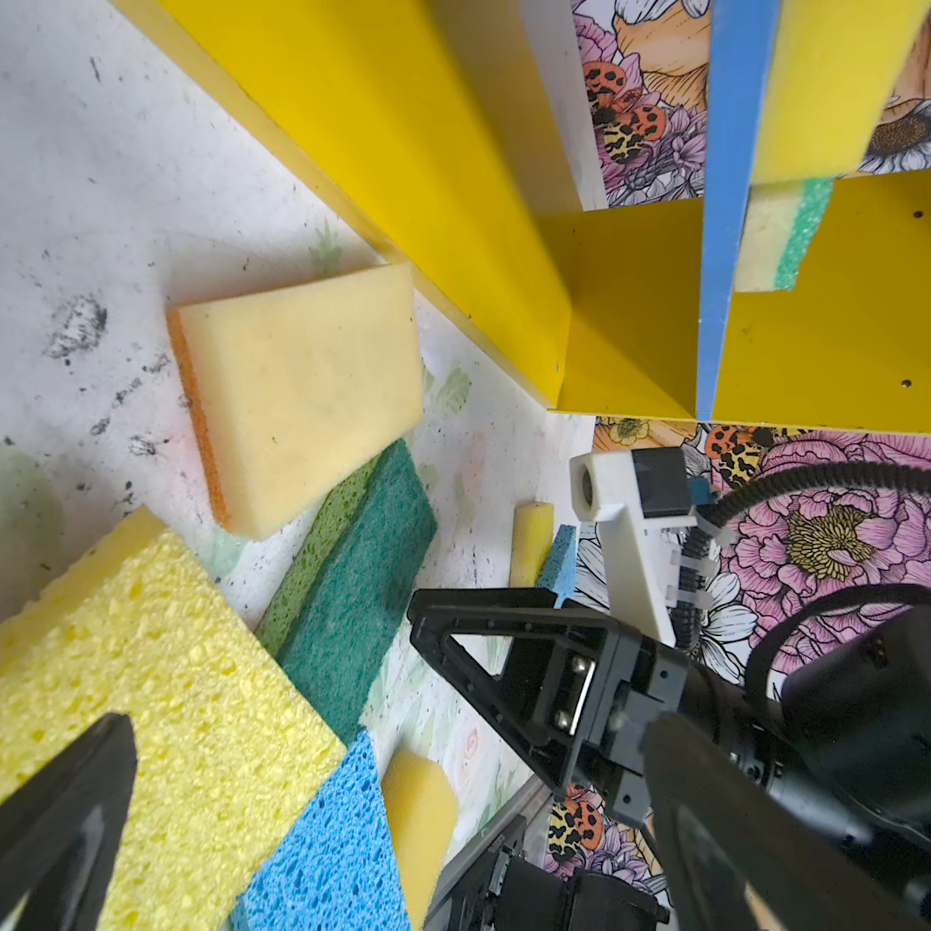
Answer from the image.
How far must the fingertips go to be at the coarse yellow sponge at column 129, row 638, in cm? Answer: That's about 6.8 centimeters.
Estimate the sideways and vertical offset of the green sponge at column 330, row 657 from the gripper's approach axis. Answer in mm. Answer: You'd move 23 millimeters to the left and 77 millimeters down.
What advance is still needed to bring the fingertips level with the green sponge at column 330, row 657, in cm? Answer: About 9.2 centimeters along the axis.
